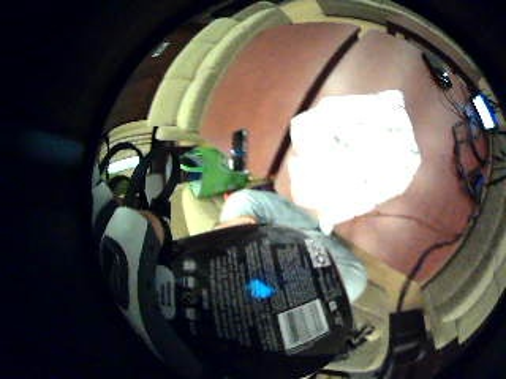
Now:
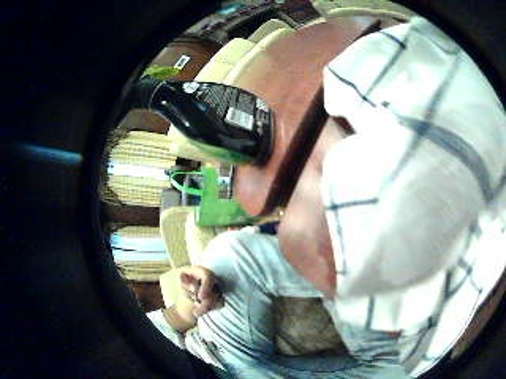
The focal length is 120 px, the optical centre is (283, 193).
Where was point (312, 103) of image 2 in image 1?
[285, 130]
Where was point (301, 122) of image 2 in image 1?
[280, 138]
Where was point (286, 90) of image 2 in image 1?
[273, 114]
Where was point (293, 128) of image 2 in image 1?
[277, 140]
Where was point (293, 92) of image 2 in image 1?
[276, 117]
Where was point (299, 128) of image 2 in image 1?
[279, 141]
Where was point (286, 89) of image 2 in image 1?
[273, 112]
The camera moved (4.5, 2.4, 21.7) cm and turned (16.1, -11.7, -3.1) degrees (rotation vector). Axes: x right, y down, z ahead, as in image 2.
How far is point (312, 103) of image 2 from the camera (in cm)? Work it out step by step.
Match in image 1: (285, 130)
Lens distortion: too large to triangulate
Depth by eye ≈ 11.7 cm
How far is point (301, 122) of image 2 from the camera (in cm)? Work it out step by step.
Match in image 1: (280, 138)
Lens distortion: too large to triangulate
Depth by eye ≈ 12.6 cm
